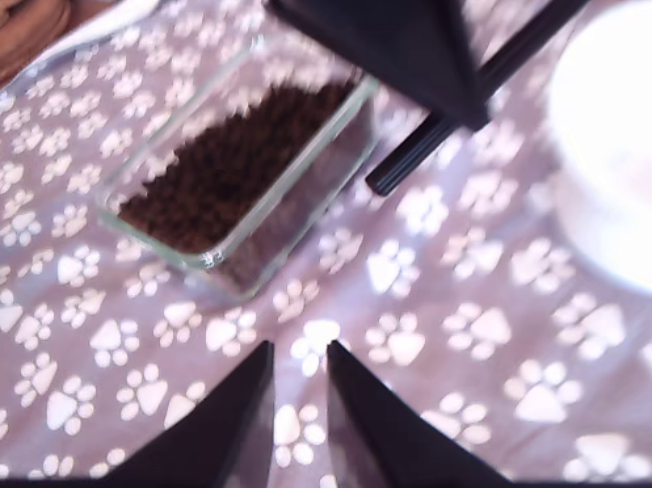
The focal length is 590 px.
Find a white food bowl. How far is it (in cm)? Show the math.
Pixel: (627, 80)
Edges: (625, 3), (625, 282)
Size in the image = 282 - 3 = 279 px
Real size ≈ 14.0 cm
Depth = focal length * real size / size in the image = 590 * 14.0 / 279 = 29.6 cm
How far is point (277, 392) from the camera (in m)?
0.321
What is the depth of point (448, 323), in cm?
31.9
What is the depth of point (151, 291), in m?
0.397
